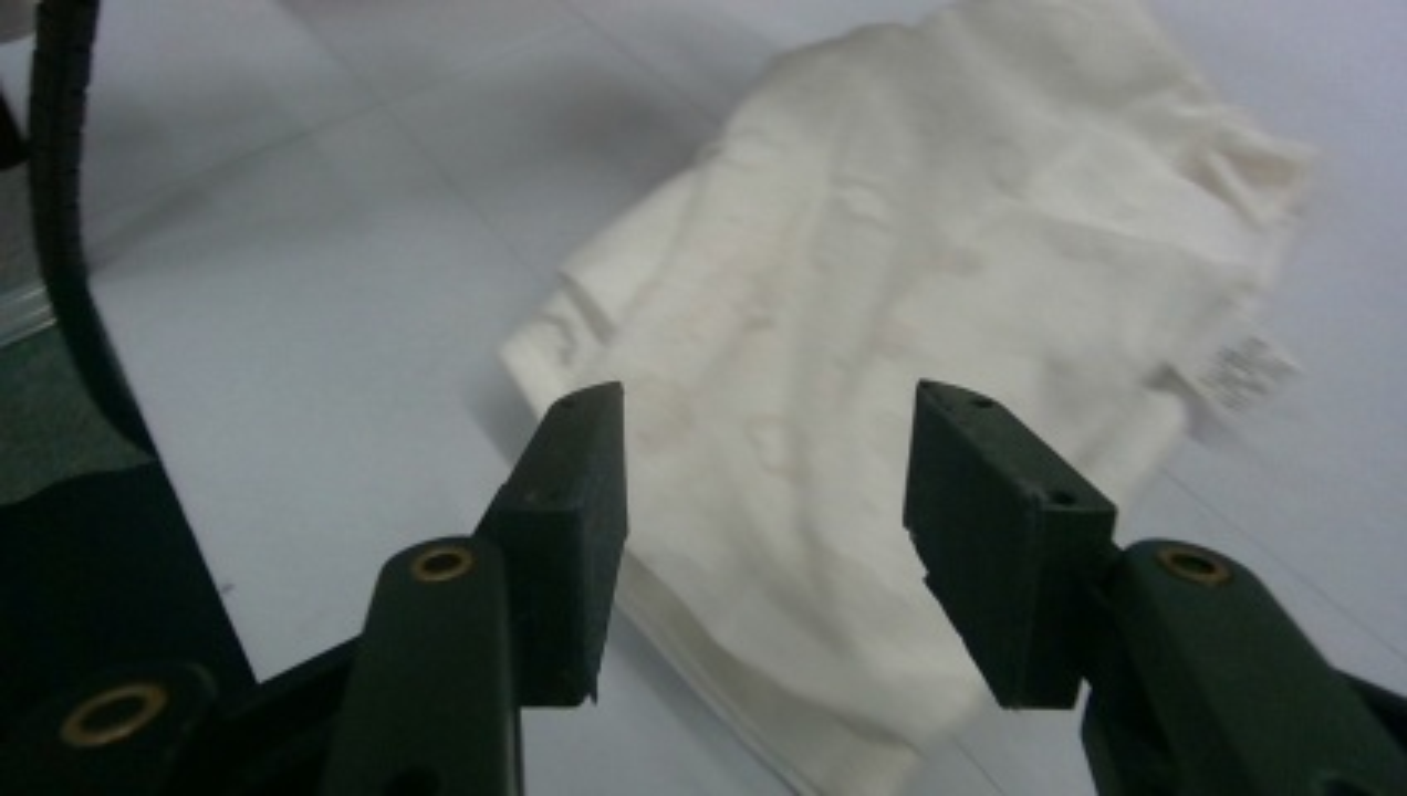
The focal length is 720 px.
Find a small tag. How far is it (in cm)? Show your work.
Pixel: (1239, 369)
Edges: (1207, 338), (1266, 396)
Apparent size = √((1266 - 1207)² + (396 - 338)²) = 83 px
Real size ≈ 2.3 cm
Depth = focal length × real size / apparent size = 720 × 2.3 / 83 = 20.0 cm
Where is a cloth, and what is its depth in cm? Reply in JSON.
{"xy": [1073, 253], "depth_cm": 20.3}
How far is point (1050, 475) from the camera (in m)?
0.075
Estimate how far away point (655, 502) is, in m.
0.175
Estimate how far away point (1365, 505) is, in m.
0.179
